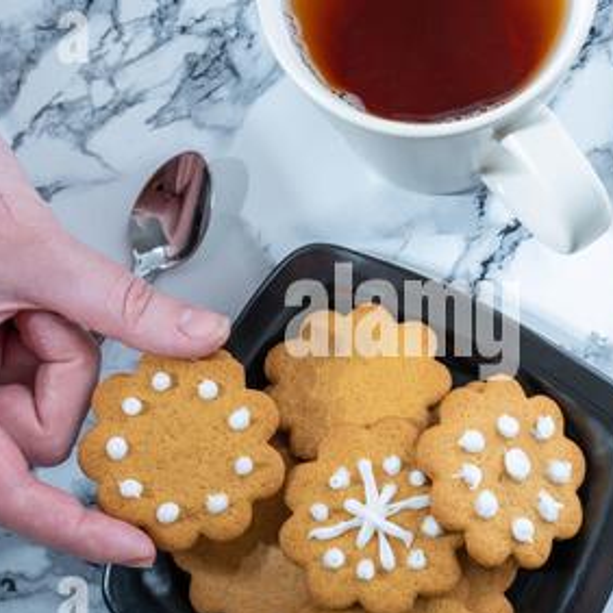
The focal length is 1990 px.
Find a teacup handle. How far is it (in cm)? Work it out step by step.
Position in the image: (548, 183)
Edge pixels: (507, 129), (592, 240)
Size in the image = √((592 - 507)² + (240 - 129)²) = 140 px
Actual size ≈ 3.9 cm
Distance = focal length · actual size / size in the image = 1990 · 3.9 / 140 = 55.4 cm
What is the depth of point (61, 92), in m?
0.677
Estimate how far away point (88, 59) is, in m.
0.677
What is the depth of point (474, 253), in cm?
66.3
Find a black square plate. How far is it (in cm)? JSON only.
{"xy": [540, 372], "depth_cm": 61.7}
